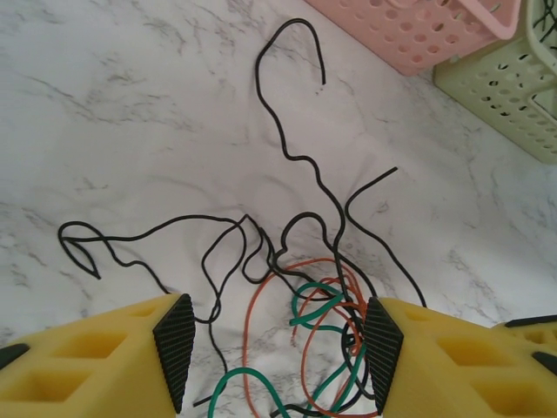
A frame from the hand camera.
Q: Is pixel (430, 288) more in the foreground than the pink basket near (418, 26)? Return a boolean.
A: false
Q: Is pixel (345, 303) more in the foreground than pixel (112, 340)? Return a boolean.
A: false
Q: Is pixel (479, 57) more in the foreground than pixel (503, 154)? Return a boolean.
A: true
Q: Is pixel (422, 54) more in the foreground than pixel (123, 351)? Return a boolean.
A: false
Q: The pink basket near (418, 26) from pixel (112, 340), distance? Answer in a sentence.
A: Pixel (112, 340) lies at a distance from the pink basket near (418, 26) of about 26.1 cm.
